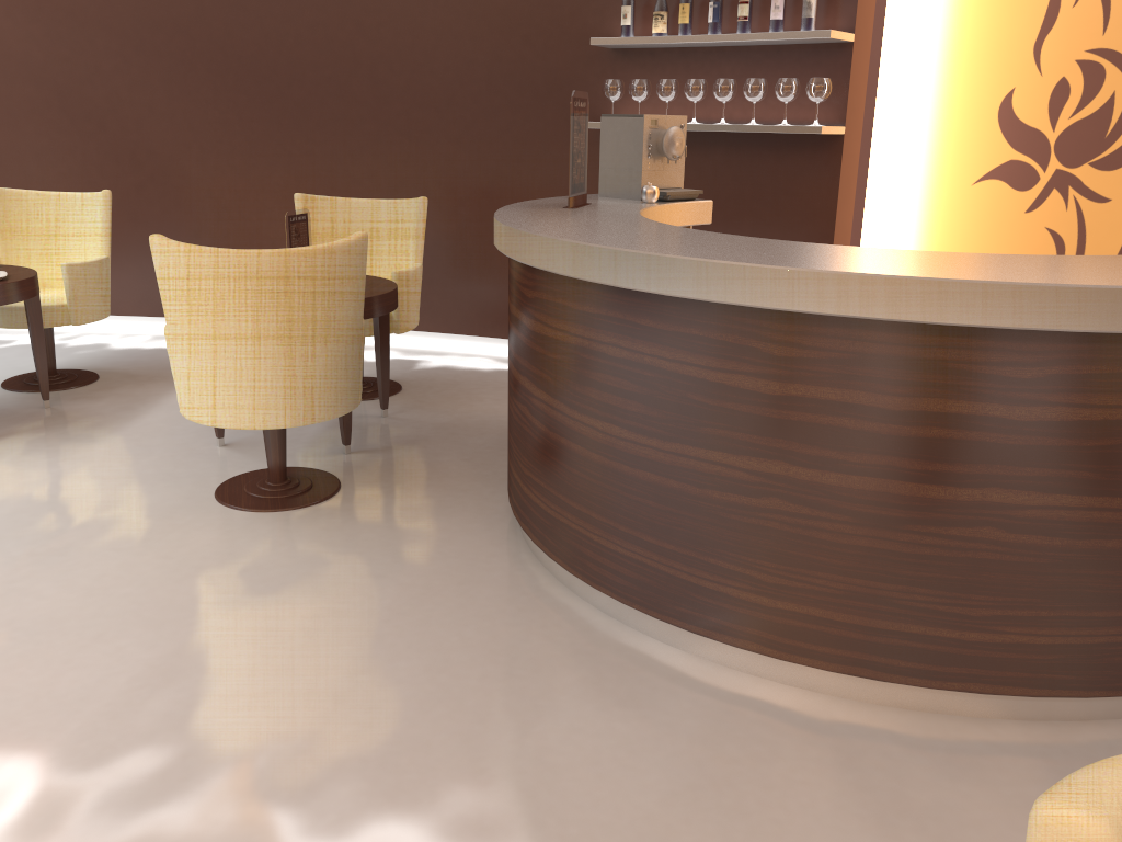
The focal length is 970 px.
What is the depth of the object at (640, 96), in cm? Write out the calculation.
Edge pixels: (638, 78), (638, 114)
Physical span: about 19.2 cm
Span in the image = 114 - 78 = 36 px
Depth = focal length * physical span / span in the image = 970 * 19.2 / 36 = 517.3 cm
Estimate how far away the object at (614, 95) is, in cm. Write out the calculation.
Edge pixels: (613, 78), (613, 114)
Physical span: about 19.3 cm
Span in the image = 114 - 78 = 36 px
Depth = focal length * physical span / span in the image = 970 * 19.3 / 36 = 520.0 cm
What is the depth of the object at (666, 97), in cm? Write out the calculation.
Edge pixels: (673, 78), (666, 113)
Physical span: about 18.9 cm
Span in the image = sqrt((673 - 666)^2 + (113 - 78)^2) = 36 px
Depth = focal length * physical span / span in the image = 970 * 18.9 / 36 = 509.2 cm
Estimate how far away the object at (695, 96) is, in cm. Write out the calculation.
Edge pixels: (695, 78), (691, 123)
Physical span: about 23.8 cm
Span in the image = sqrt((695 - 691)^2 + (123 - 78)^2) = 45 px
Depth = focal length * physical span / span in the image = 970 * 23.8 / 45 = 513.0 cm
